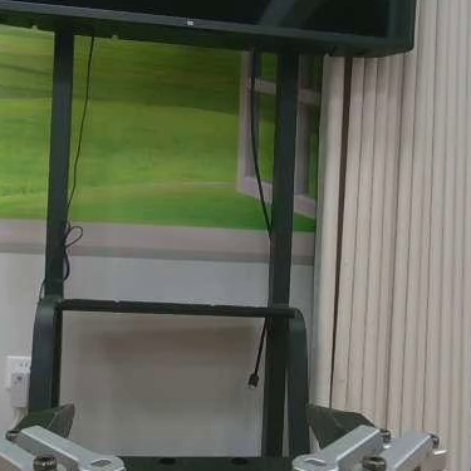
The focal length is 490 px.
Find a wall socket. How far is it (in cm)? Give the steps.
Pixel: (18, 366)
Endpoints: (14, 407), (19, 357)
Size in pixels = sqrt((19 - 14)^2 + (407 - 357)^2) = 50 px
Physical size: about 12.2 cm
Depth = focal length * physical size / size in pixels = 490 * 12.2 / 50 = 119.6 cm
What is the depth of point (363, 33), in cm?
102.1
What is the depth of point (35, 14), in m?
0.96
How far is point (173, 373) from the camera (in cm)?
124.9
